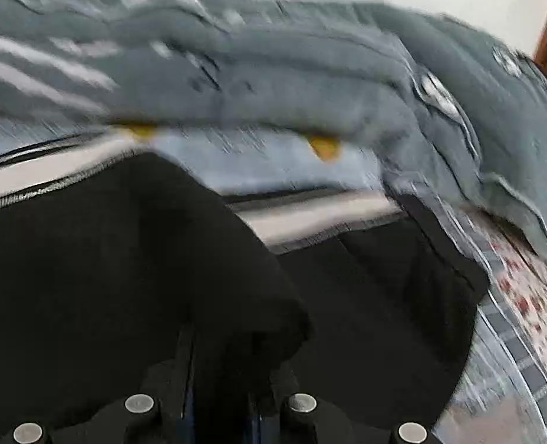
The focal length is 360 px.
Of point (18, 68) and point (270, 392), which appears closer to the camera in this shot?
point (270, 392)

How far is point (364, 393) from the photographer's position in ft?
0.702

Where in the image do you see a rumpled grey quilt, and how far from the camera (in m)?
[164, 67], 0.347 m

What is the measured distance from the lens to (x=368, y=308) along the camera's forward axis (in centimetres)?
27.2

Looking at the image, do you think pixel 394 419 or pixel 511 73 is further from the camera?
pixel 511 73

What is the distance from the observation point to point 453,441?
8.14 inches

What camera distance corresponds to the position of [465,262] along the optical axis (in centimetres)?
31.2

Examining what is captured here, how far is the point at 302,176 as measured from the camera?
44.1 cm

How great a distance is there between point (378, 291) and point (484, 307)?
6.46 inches

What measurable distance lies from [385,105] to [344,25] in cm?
13.5

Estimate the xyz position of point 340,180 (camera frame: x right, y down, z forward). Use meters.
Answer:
(0.086, -0.053, 0.459)

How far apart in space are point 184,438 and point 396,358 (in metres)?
0.212

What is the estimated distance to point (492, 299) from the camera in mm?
360

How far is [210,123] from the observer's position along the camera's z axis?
16.48 inches

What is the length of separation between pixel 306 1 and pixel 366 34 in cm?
22.7

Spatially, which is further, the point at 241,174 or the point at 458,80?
the point at 458,80

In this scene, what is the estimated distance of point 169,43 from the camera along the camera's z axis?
350 mm

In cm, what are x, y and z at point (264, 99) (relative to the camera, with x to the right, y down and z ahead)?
(-0.8, -14.2, 40.5)
